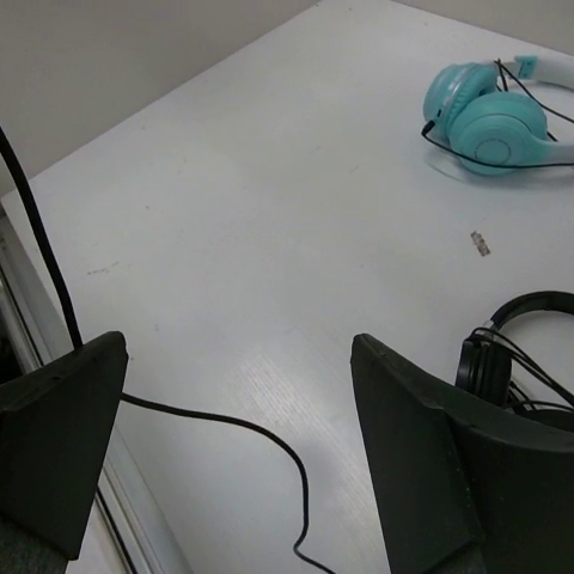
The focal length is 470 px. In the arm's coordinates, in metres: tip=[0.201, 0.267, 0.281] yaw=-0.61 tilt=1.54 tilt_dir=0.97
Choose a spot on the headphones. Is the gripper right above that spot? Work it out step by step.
Headphones: at (492, 128)
Going straight down, the gripper lands at: (334, 520)
Offset right in the picture ≈ 0.193 m
Offset up in the picture ≈ 0.324 m
Picture right, in the arm's axes = (cos(yaw), sin(yaw)) = (cos(-0.61), sin(-0.61)) = (0.820, -0.573)
Picture up, in the arm's axes = (-sin(yaw), cos(yaw)) = (0.573, 0.820)
Move = offset right × picture right + offset up × picture up = 0.193 × (0.820, -0.573) + 0.324 × (0.573, 0.820) = (0.344, 0.155) m
Target = tip + move = (0.201, 0.267) + (0.344, 0.155) = (0.545, 0.422) m
Length of the move = √(0.344² + 0.155²) = 0.377 m
Lined up (within 0.02 m)? 0.377 ≥ 0.02, so no
